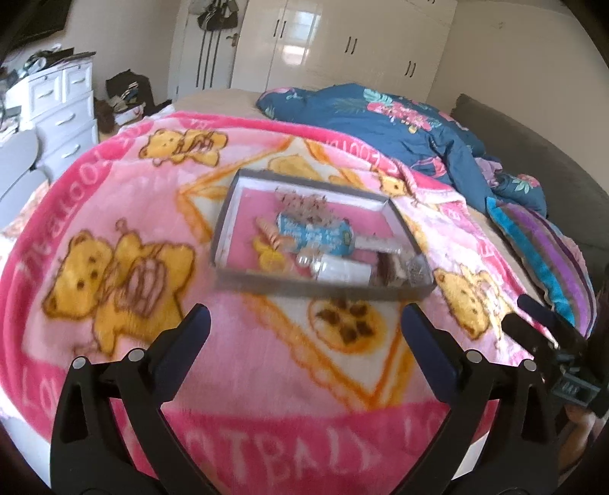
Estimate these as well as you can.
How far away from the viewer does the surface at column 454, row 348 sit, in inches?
Roughly 2.7 inches
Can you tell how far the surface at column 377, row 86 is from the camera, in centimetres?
Roughly 226.0 centimetres
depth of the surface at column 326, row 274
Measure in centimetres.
Roughly 27.7 centimetres
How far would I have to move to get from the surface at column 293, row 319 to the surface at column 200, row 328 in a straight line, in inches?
Roughly 6.5 inches
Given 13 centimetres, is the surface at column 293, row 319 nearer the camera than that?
No
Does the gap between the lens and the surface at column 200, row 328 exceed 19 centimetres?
No
